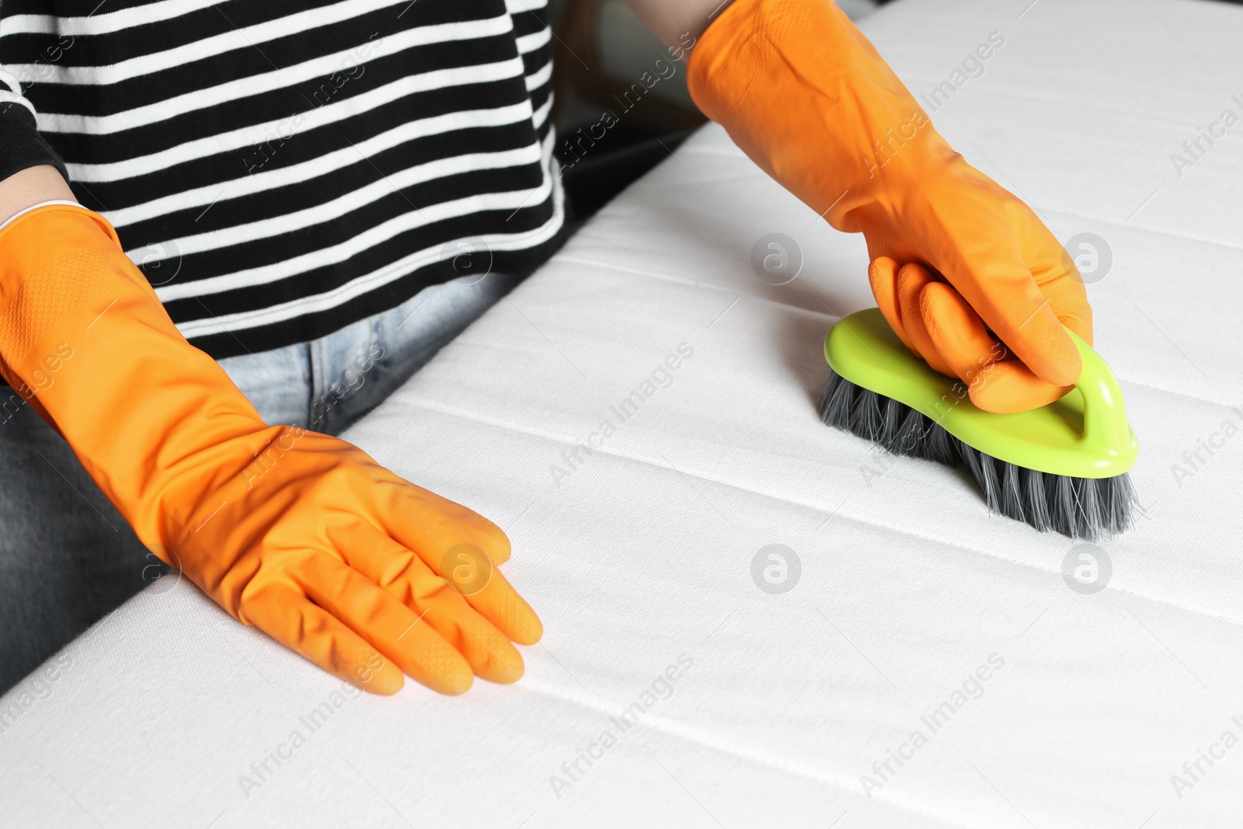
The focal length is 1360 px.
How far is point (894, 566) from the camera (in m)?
0.54
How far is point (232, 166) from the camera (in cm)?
66.4
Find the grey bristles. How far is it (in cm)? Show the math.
Position in the image: (987, 470)
Edge pixels: (823, 398), (1126, 527)
Size in pixels = √((1126 − 823)² + (527 − 398)²) = 329 px
Physical size ≈ 13.6 cm
Depth = focal length × physical size / size in pixels = 1360 × 13.6 / 329 = 56.2 cm
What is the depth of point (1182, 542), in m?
0.55
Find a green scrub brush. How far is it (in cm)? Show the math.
Position in the image: (994, 447)
Edge pixels: (826, 358), (1134, 492)
Size in pixels = √((1134 − 826)² + (492 − 358)²) = 336 px
Physical size ≈ 13.8 cm
Depth = focal length × physical size / size in pixels = 1360 × 13.8 / 336 = 55.9 cm
